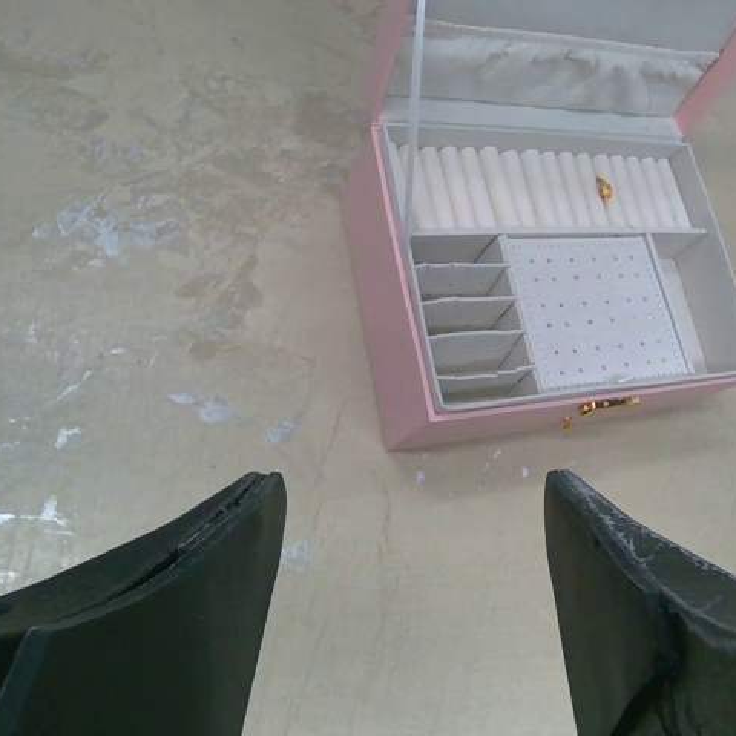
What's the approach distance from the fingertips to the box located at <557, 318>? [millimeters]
approximately 195 millimeters
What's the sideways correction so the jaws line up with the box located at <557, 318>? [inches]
right by 2.8 inches
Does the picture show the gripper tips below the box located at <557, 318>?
yes
